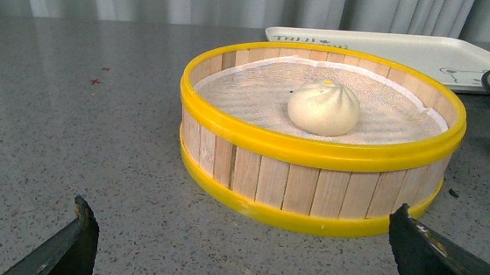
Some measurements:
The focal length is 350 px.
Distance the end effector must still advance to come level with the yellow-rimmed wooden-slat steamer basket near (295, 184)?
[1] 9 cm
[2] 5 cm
1
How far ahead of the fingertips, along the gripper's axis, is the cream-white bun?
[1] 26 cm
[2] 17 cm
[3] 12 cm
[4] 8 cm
2
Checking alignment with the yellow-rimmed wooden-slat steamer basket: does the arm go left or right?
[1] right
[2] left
1
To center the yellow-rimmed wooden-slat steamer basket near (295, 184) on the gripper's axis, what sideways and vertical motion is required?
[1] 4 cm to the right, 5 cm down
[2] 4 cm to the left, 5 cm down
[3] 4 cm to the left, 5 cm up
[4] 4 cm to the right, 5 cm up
1
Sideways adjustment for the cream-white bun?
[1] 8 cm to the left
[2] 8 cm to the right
2
